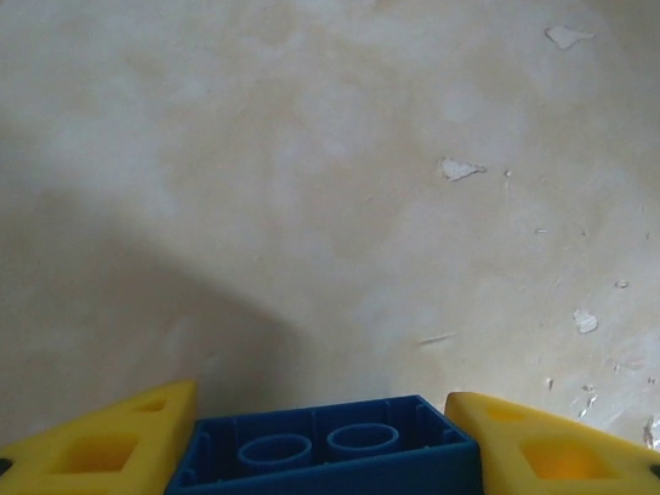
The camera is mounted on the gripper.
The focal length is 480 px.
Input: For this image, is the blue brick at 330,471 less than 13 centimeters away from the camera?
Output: Yes
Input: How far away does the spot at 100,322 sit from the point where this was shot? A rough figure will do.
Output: I'd estimate 9 centimeters.
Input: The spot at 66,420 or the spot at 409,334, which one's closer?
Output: The spot at 66,420 is closer to the camera.
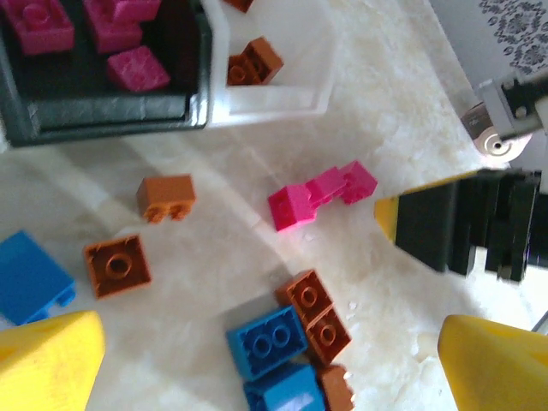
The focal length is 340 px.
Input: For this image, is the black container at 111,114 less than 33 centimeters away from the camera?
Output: Yes
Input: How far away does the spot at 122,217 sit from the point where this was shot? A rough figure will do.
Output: I'd estimate 23 centimeters.
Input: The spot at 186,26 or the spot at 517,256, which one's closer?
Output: The spot at 517,256 is closer to the camera.
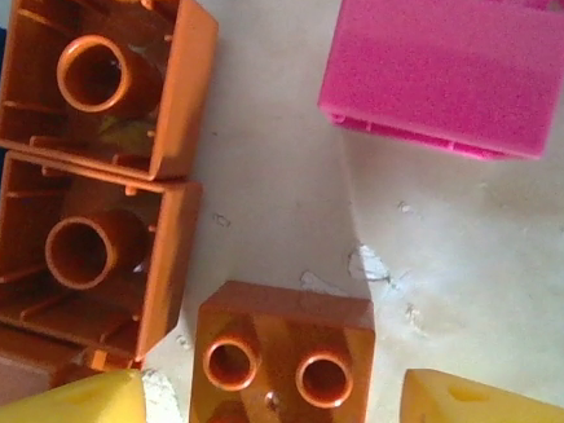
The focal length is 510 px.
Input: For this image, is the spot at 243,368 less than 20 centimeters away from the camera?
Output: Yes
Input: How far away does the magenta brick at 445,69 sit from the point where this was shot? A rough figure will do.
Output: I'd estimate 7 centimeters.
